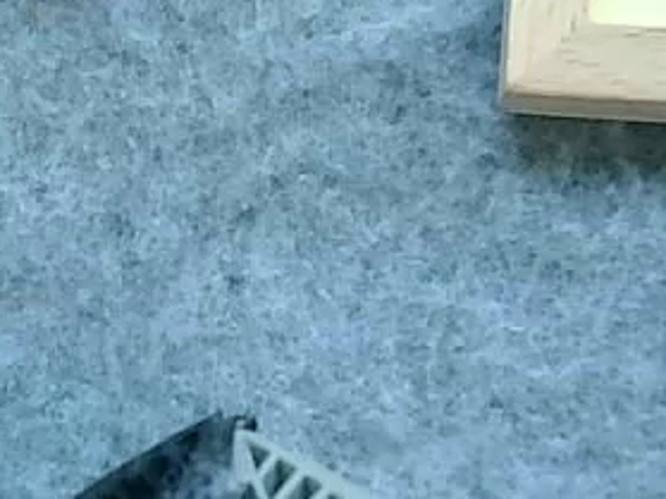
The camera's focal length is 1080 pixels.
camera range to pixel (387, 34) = 5.6 in
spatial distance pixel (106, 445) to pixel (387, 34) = 2.5 in
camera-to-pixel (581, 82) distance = 5.2 in
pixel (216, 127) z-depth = 5.5 in
